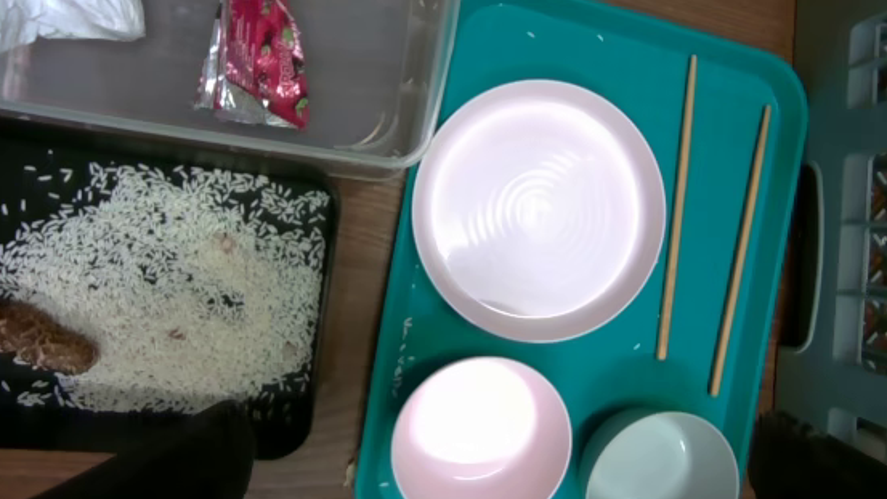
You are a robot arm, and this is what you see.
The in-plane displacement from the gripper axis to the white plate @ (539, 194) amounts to 26 millimetres right and 64 millimetres down.
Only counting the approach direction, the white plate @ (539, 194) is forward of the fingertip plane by 292 millimetres.
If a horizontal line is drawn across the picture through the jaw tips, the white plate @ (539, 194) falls above it.
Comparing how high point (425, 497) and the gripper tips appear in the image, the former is lower.
